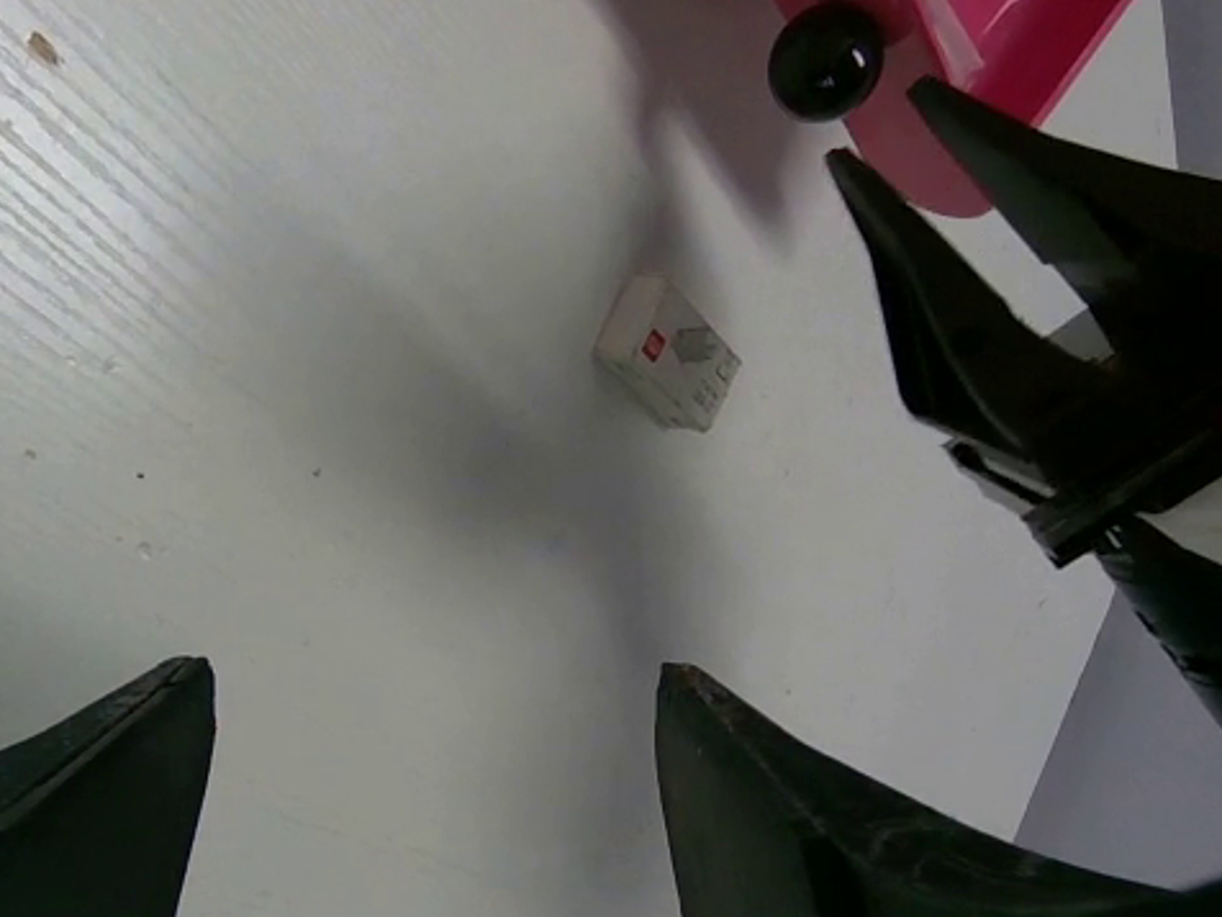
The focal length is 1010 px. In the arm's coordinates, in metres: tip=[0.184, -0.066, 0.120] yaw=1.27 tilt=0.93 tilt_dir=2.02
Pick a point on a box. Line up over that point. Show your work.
Box: pixel (658, 348)
Spot straight below the gripper: (97, 538)
Offset right in the image ≈ 0.178 m
Offset up in the image ≈ 0.032 m
Image right, in the arm's axes = (cos(yaw), sin(yaw)) = (cos(1.27), sin(1.27)) = (0.296, 0.955)
Image up, in the arm's axes = (-sin(yaw), cos(yaw)) = (-0.955, 0.296)
Move = offset right × image right + offset up × image up = 0.178 × (0.296, 0.955) + 0.032 × (-0.955, 0.296) = (0.022, 0.179) m
New position = tip + move = (0.184, -0.066) + (0.022, 0.179) = (0.206, 0.113) m
Distance to move = √(0.022² + 0.179²) = 0.180 m
Lined up to begin with (within 0.02 m)? 0.180 ≥ 0.02, so no
